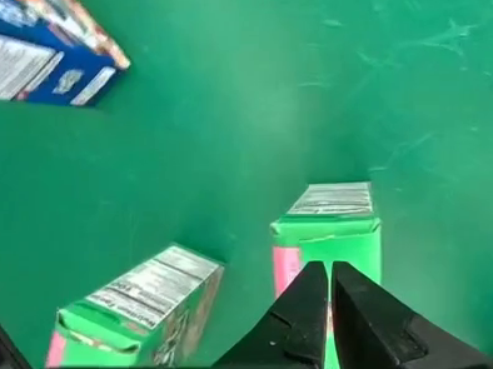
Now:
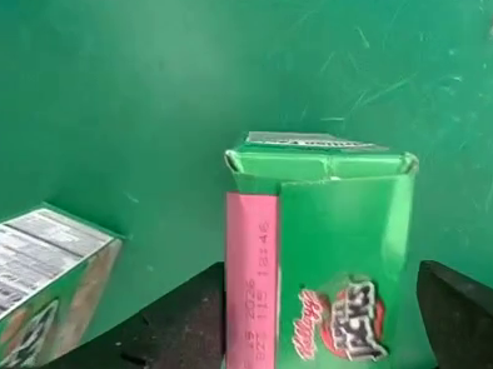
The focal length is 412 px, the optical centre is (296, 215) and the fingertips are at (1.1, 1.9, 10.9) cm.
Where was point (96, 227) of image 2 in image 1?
[208, 258]
